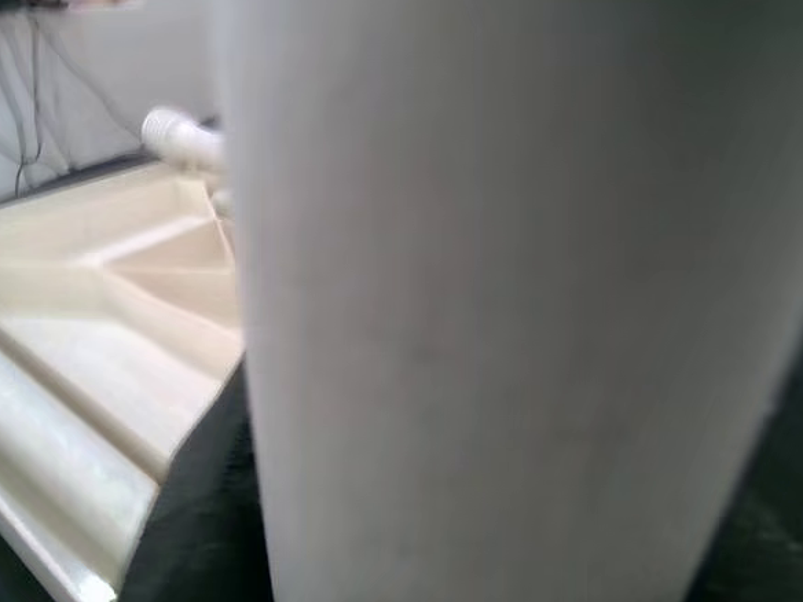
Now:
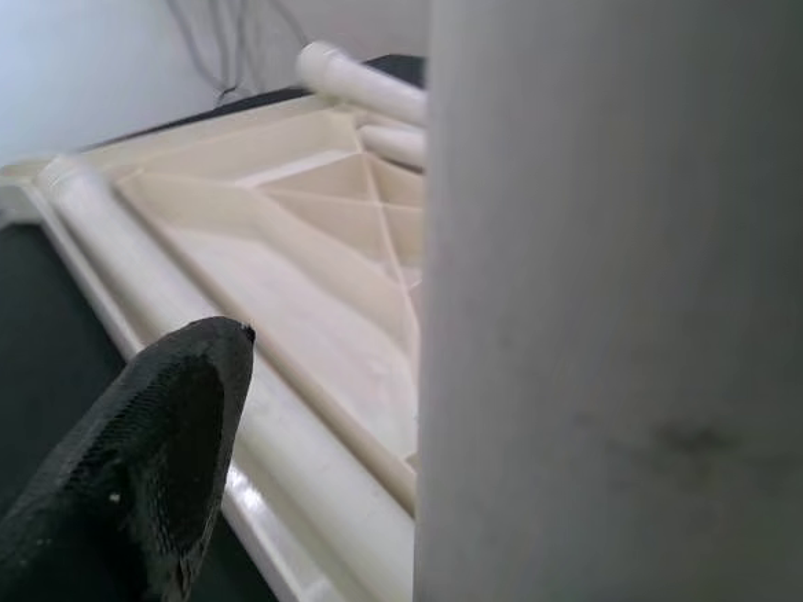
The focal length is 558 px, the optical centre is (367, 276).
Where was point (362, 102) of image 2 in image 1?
[211, 167]
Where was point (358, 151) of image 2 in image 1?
[212, 218]
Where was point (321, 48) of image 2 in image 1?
[164, 114]
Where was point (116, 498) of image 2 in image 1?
out of view
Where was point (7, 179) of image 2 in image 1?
out of view
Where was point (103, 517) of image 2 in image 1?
out of view
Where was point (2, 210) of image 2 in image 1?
out of view
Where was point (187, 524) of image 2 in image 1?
on the gripper
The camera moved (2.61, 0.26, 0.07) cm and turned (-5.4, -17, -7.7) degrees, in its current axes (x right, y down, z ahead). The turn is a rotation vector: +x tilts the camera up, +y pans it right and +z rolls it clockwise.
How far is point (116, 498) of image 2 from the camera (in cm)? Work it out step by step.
In image 1: out of view, so can't triangulate
Estimated depth ≈ 6.2 cm
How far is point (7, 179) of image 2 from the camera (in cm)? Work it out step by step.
In image 1: out of view, so can't triangulate
Estimated depth ≈ 33.8 cm
